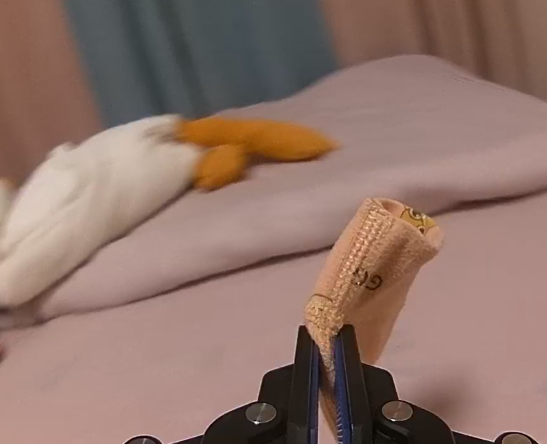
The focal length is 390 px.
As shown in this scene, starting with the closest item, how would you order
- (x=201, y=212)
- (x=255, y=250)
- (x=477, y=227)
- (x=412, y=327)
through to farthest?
(x=412, y=327)
(x=477, y=227)
(x=255, y=250)
(x=201, y=212)

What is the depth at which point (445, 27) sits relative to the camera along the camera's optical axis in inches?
43.42

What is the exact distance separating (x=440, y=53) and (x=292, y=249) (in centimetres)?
100.8

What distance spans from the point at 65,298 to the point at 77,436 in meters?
0.30

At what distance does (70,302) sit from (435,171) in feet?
2.13

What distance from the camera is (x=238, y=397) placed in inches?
15.11

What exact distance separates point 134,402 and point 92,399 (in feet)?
0.27

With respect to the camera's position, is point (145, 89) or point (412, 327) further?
point (145, 89)

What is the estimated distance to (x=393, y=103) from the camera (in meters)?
0.88

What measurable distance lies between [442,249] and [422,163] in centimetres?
13.8

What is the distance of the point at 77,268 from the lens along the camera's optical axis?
62.4 centimetres

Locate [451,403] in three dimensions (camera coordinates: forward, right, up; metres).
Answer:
(0.285, 0.150, -0.158)

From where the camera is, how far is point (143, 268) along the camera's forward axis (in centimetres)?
59.9

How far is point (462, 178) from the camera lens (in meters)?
0.49

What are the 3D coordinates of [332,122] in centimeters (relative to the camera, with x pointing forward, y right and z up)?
(90.5, 13.6, 24.0)

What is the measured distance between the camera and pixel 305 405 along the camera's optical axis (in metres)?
0.08

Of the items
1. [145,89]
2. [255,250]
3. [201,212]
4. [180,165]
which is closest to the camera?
[255,250]

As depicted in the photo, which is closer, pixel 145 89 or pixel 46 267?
pixel 46 267

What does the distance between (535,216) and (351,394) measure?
0.50 meters

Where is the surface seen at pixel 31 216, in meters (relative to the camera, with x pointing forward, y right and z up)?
(0.632, -0.460, 0.016)

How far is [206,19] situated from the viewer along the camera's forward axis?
43.46 inches

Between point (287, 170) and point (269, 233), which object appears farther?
point (287, 170)

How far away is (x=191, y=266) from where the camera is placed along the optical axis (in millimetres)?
575
